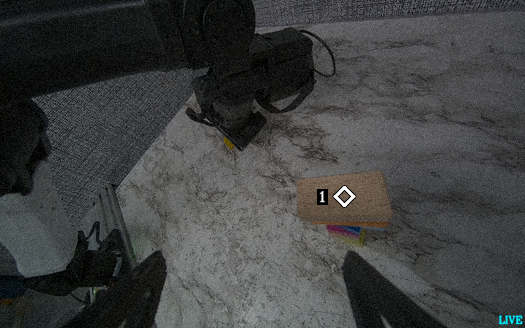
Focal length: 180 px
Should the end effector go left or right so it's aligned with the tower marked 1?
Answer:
right
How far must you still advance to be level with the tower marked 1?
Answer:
4.0 cm
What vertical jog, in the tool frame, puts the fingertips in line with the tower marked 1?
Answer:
up 0.8 cm
